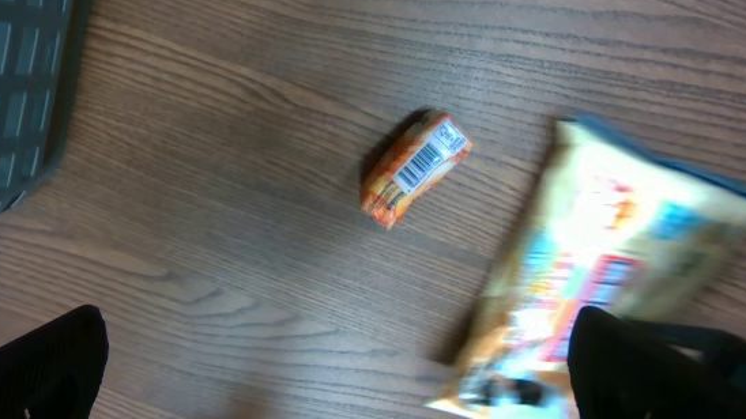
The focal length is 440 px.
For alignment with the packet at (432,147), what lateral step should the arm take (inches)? Roughly 2.3 in to the right.
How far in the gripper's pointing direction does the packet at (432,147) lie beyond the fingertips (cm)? Looks like 16.1 cm.
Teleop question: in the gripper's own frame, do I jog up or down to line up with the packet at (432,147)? Move down.
